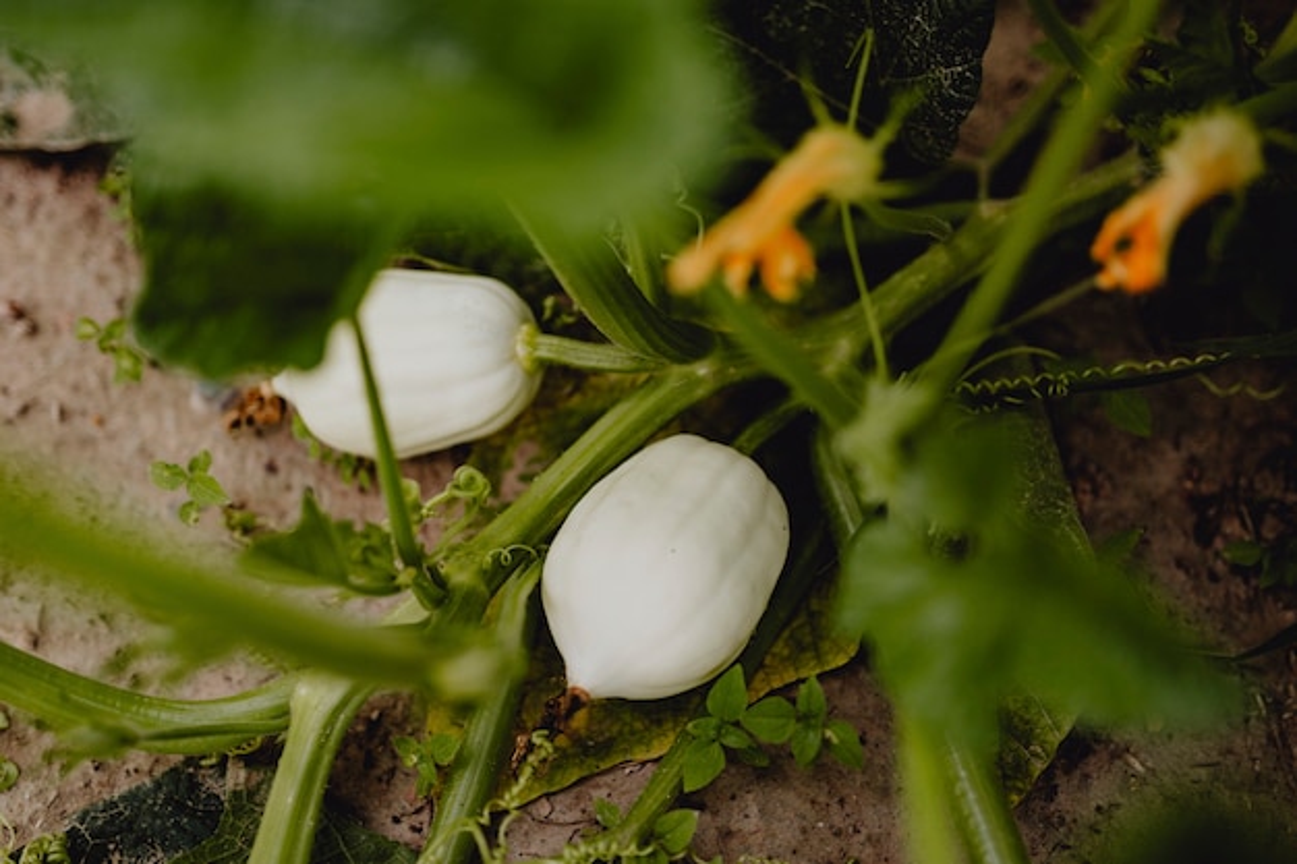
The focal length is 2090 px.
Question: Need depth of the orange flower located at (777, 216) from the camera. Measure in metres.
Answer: 0.617 metres, roughly.

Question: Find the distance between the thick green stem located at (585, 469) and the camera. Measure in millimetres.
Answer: 898 millimetres, roughly.

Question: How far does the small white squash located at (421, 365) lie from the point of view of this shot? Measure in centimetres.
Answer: It's 90.9 centimetres away.

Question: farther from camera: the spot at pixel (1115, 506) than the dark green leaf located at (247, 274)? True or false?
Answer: True.

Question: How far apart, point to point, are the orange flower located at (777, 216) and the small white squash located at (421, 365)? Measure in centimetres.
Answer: My estimate is 32.5 centimetres.

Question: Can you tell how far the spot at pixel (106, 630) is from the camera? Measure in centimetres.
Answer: Around 97.0 centimetres.

